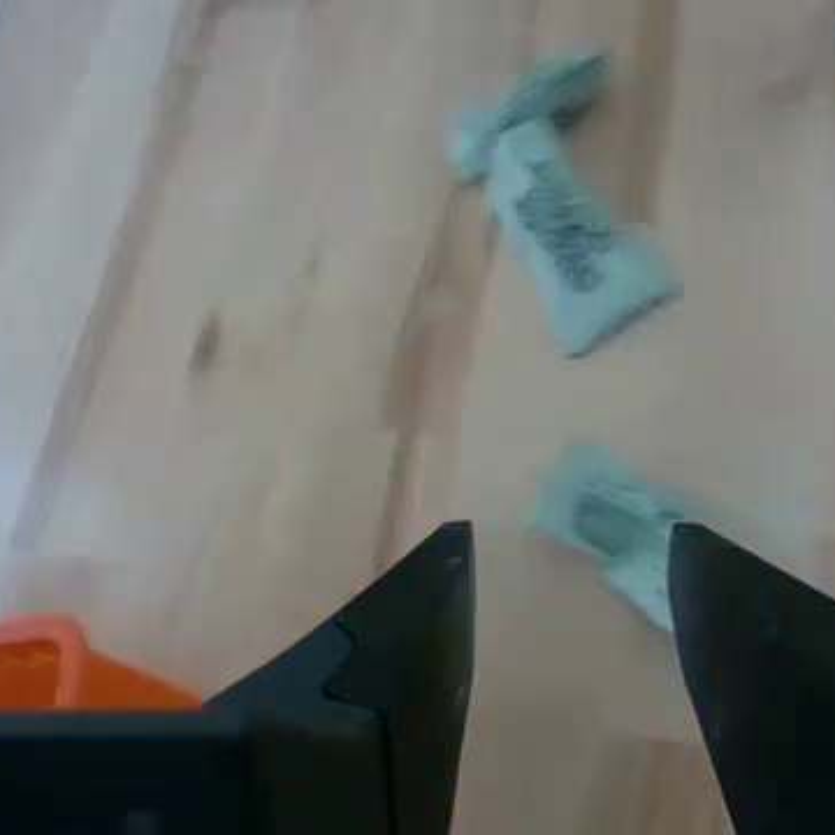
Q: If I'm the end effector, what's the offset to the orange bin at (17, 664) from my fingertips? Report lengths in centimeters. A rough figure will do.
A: left 10 / down 4 / forward 2
